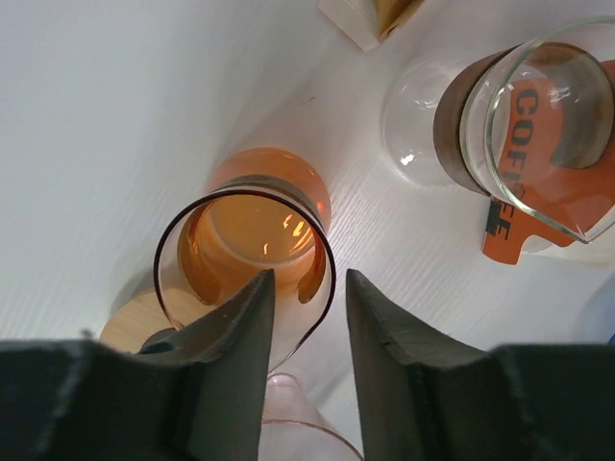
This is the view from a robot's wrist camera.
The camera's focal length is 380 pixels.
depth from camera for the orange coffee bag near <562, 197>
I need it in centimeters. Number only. 16.3
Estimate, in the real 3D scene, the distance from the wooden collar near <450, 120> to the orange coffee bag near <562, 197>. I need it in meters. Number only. 0.060
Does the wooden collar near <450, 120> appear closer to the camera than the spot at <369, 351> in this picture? No.
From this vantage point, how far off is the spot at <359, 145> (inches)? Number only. 10.4
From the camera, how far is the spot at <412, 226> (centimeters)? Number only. 28.0
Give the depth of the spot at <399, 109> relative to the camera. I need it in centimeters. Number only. 25.8
